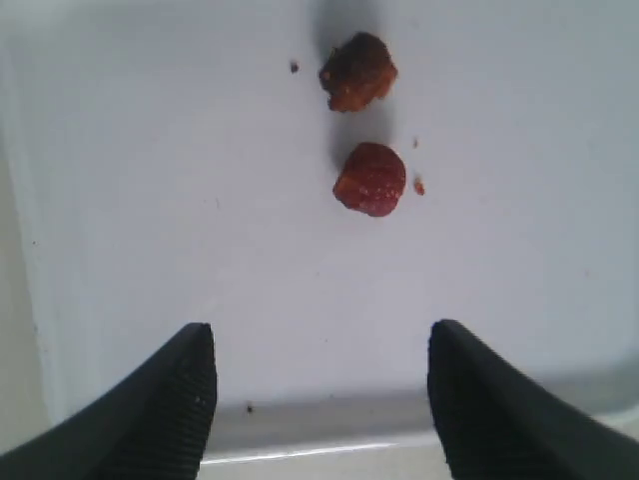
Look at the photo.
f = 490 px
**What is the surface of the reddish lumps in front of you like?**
Rough and bumpy

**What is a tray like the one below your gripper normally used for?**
It is normally used for holding or carrying things.

**Which direction, left or right, aligns the end effector with the white tray at x=150, y=199? Format: JSON**
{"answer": "left"}

**From where this photo was taken, how far away is the white tray at x=150, y=199, in centimetres? No need to be exact. Format: JSON**
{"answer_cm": 19}

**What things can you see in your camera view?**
Two reddish-brown lumps, some crumbs, a white tray and two dark gripper fingers

